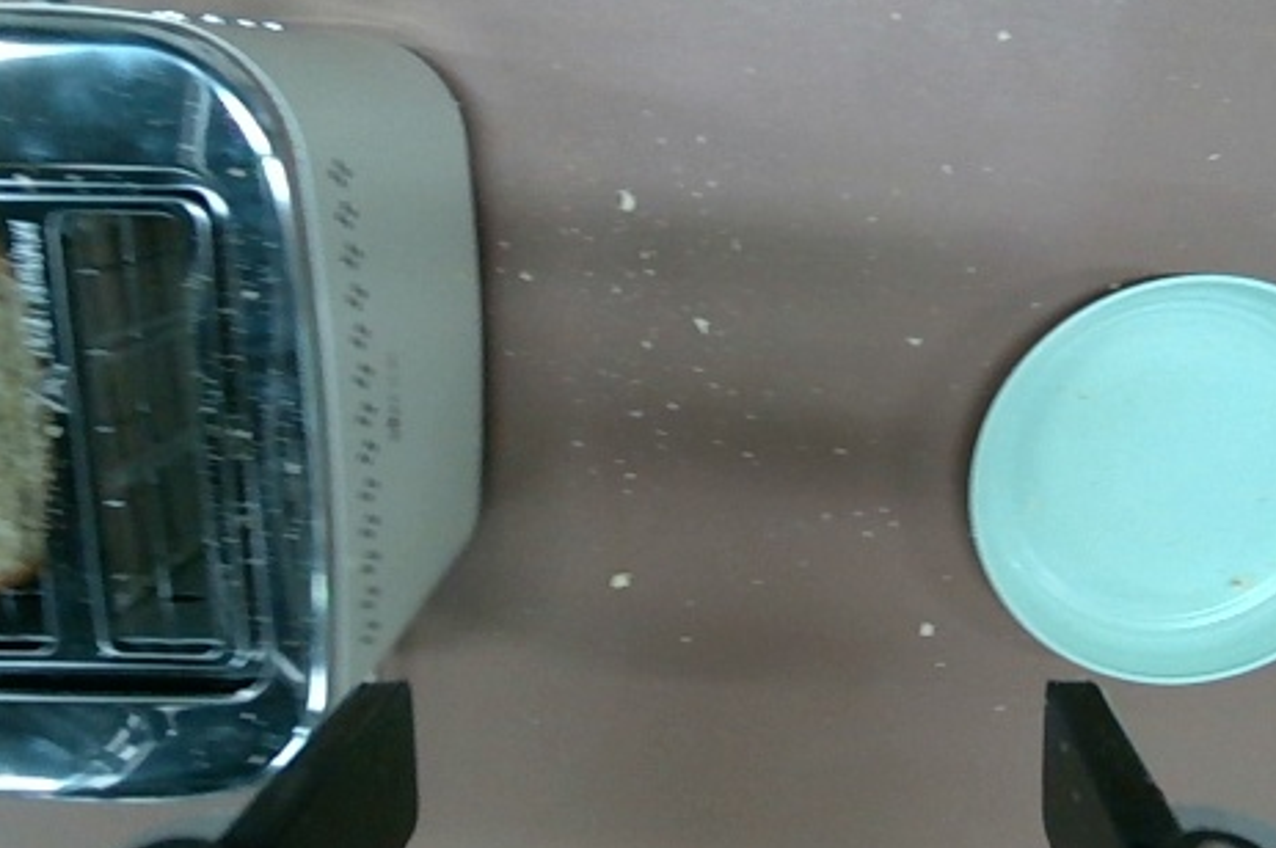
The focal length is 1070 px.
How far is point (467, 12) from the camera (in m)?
0.465
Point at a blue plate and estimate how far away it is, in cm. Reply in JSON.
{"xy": [1191, 469], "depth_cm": 50.6}
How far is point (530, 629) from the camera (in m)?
0.526
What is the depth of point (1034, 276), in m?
0.491
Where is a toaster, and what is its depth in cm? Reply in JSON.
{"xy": [224, 199], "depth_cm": 29.7}
